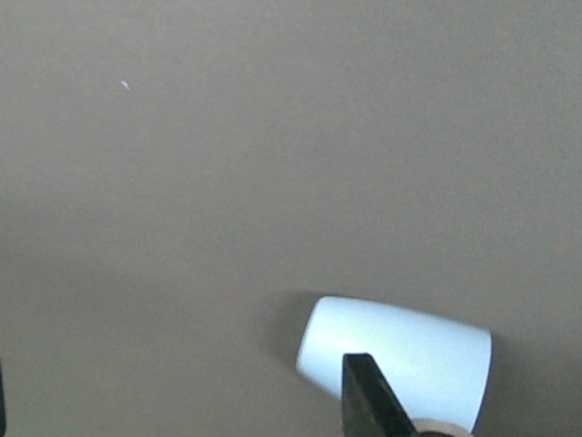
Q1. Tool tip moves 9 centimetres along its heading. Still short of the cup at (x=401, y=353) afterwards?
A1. Yes.

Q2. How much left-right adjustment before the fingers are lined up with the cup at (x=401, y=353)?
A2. 12.1 centimetres to the right.

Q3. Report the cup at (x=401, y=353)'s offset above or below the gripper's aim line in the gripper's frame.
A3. 5.9 centimetres down.

